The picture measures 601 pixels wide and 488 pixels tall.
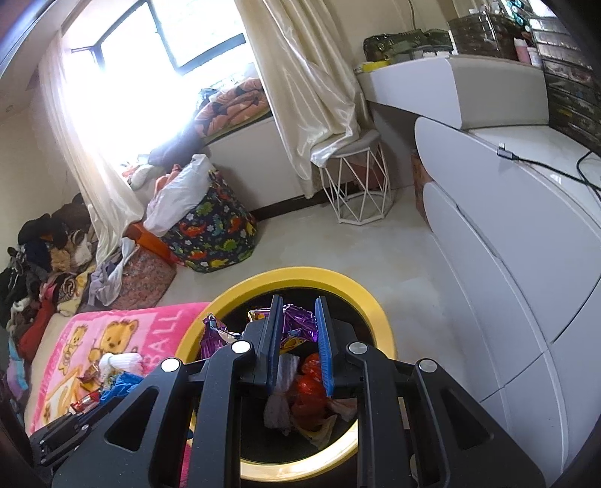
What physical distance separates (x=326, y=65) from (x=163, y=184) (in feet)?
3.355

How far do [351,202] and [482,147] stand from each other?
105.2 cm

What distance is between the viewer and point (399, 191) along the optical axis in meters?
1.308

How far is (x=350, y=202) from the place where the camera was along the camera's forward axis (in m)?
1.310

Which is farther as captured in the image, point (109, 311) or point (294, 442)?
point (109, 311)

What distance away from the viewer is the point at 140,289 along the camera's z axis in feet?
3.991

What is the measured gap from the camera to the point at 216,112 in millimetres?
1176

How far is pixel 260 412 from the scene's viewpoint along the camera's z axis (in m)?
0.326

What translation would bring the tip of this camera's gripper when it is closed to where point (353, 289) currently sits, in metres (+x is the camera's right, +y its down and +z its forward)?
(0.061, 0.015, 0.129)

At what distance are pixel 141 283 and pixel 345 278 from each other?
1453 millimetres

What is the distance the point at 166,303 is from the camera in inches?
51.10

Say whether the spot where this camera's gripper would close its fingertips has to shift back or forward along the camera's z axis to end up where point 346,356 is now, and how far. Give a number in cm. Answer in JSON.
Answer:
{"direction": "back", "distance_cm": 5.4}

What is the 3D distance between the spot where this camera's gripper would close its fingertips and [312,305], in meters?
0.196

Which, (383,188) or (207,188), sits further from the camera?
(383,188)

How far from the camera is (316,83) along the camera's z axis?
0.844 meters

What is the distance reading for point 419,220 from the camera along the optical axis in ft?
3.508

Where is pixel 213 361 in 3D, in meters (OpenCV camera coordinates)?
(-0.029, 0.039, 0.067)

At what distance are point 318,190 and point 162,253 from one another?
4.058 ft

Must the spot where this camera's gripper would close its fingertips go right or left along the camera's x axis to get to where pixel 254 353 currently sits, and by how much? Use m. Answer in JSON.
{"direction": "left", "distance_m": 0.017}

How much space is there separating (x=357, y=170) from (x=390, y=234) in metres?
0.370

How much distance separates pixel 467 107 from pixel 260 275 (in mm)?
455

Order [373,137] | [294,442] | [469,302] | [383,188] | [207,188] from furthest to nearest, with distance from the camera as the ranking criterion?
[383,188] > [207,188] > [373,137] > [469,302] > [294,442]

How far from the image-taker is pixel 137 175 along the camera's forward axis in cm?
141.5

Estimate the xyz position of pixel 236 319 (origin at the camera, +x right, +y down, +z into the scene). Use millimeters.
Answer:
(-93, 110, 323)

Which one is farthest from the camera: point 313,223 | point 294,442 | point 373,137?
point 313,223

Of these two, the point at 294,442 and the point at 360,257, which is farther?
the point at 360,257

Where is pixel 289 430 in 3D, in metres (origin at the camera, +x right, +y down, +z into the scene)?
(-0.019, 0.340, 0.321)
